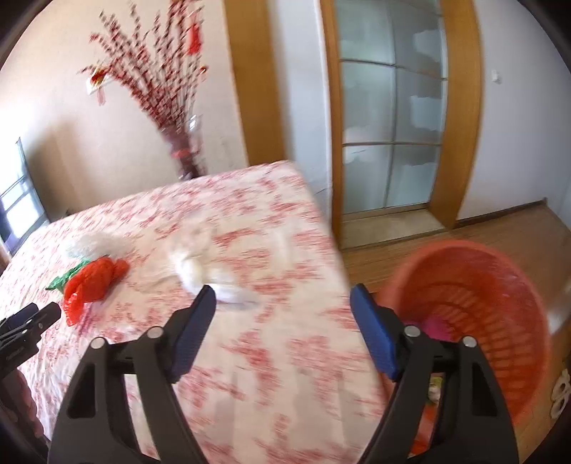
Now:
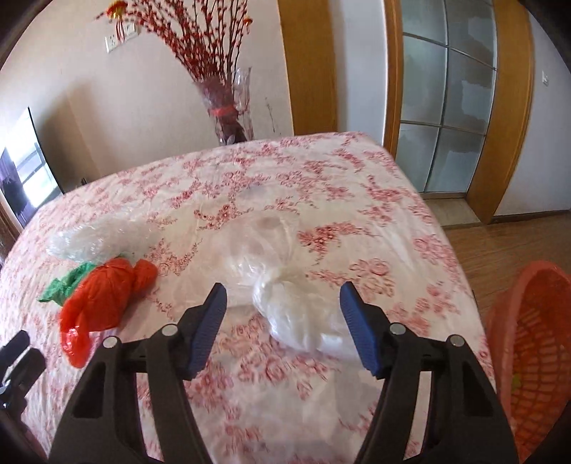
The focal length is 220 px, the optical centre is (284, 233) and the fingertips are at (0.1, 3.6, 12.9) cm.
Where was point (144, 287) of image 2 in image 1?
[120, 274]
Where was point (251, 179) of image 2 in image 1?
[194, 206]
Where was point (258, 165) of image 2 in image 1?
[201, 195]
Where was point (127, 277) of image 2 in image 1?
[110, 266]
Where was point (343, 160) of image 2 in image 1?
[262, 186]
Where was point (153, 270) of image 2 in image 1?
[127, 265]
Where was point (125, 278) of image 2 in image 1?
[109, 266]
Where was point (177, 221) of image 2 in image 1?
[144, 236]
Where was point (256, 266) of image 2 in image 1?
[182, 253]
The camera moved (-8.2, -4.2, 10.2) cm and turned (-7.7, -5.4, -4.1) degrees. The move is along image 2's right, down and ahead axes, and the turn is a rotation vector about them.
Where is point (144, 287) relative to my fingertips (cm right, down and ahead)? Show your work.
In image 1: (120, 274)
Lens distortion: noticeable, but triangulation still works here
With the camera's turn undone = (120, 274) rotated by (7.7, 5.4, 4.1) degrees = (151, 232)
Disparity in y = 232 - 287 = -55 px
Pixels from centre = 232 - 233 = -1 px
Depth = (focal length · move down - pixels from centre · move ahead) / disparity = (220 · (-4.2) - (-1) · 10.2) / (-55) = (-924 - (-10.2)) / (-55) = -913.8 / (-55) = 16.6 cm
Right of the camera ≈ -12.7 cm
Down from the camera ≈ 4.9 cm
From the fingertips = (right, down, depth) - fingertips = (-12.7, 4.9, 16.6) - (0.1, 3.6, 12.9) = (-12.8, 1.3, 3.7) cm
If I closed now, would that point be between the fingertips? no
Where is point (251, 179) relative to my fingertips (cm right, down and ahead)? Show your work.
In image 1: (194, 206)
Lens distortion: too large to triangulate
Estimated depth ≈ 28.5 cm
Right of the camera ≈ -4.4 cm
Down from the camera ≈ -7.2 cm
From the fingertips = (right, down, depth) - fingertips = (-4.4, -7.2, 28.5) - (0.1, 3.6, 12.9) = (-4.5, -10.8, 15.6) cm
If I closed now, would that point be between the fingertips? no
